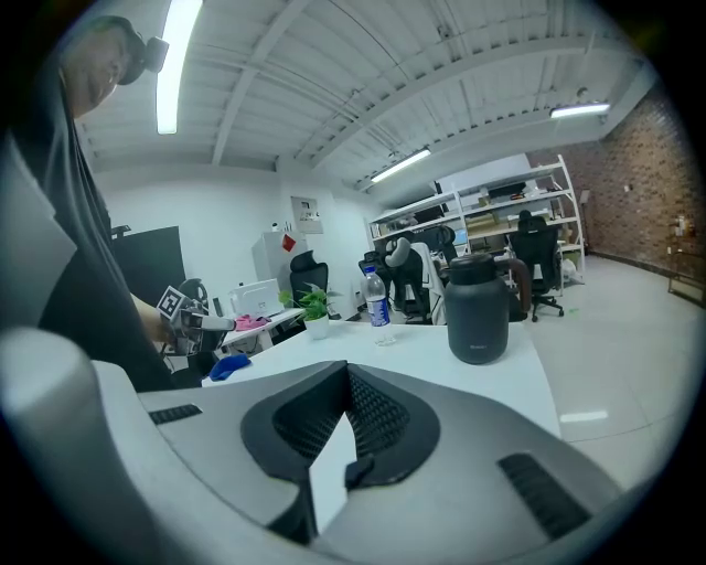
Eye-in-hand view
**Work out how far pixel column 354, row 284 is from the camera's viewpoint. Roughly is fine.**
317 centimeters

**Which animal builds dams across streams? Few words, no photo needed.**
The beaver

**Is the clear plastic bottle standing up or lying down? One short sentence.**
The bottle is standing upright.

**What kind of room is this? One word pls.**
Office

**I need the actual distance from pixel column 372, row 209 to the cloth at column 228, row 365, not the on-screen one. Roughly is fine.**
422 centimeters

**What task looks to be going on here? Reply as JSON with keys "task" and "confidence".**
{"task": "gripping a thin white card-like piece near a table", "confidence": "low"}

